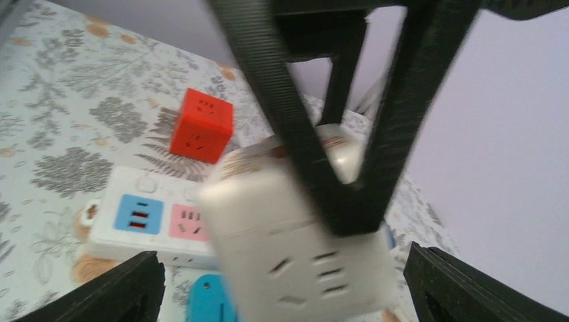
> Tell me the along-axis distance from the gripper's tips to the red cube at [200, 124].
228mm.
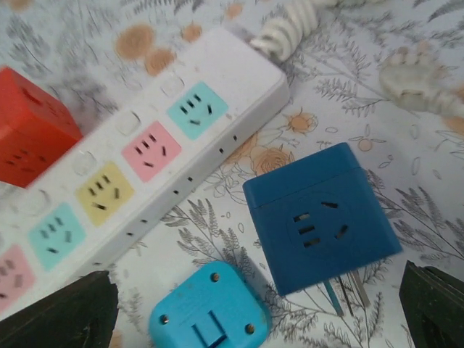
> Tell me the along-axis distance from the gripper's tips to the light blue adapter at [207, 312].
59mm.
